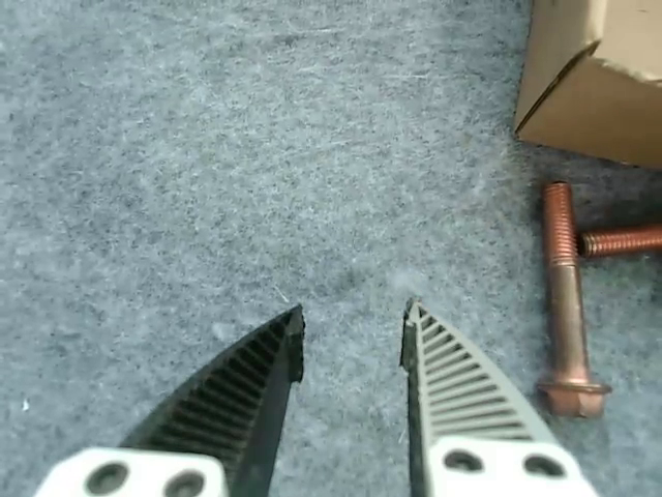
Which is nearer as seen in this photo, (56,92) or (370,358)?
(370,358)

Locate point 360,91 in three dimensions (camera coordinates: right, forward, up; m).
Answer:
(0.011, 0.175, 0.059)

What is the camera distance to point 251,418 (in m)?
0.09

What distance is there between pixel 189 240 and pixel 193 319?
0.090 ft

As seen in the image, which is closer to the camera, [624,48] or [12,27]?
[624,48]

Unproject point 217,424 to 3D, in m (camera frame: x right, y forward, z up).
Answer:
(-0.021, 0.088, -0.033)

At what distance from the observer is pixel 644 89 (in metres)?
0.13

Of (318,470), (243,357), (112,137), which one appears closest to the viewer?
(243,357)

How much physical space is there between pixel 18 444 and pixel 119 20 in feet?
0.52

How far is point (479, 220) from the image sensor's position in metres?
0.16

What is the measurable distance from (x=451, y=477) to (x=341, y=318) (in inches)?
3.37

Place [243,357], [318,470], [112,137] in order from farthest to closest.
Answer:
[112,137]
[318,470]
[243,357]

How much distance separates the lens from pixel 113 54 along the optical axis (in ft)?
0.59

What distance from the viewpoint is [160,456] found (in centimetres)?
7.6

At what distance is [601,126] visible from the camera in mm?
149

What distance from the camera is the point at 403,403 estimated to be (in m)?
0.15

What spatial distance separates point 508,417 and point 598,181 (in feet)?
0.37

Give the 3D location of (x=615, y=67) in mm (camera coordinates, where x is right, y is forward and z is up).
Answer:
(75, 122, 47)

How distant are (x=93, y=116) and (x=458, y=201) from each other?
0.14m

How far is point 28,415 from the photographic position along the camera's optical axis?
0.15 meters

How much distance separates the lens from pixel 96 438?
147mm

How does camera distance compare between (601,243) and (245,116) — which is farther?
(245,116)

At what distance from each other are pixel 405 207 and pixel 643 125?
7.6cm
